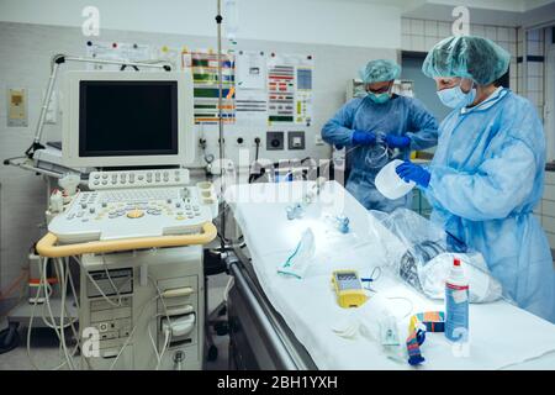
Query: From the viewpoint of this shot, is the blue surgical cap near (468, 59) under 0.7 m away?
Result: No.
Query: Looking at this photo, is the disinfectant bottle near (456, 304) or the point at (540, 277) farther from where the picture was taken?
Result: The point at (540, 277).
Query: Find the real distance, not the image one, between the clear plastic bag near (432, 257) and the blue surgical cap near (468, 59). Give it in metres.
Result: ~0.68 m.
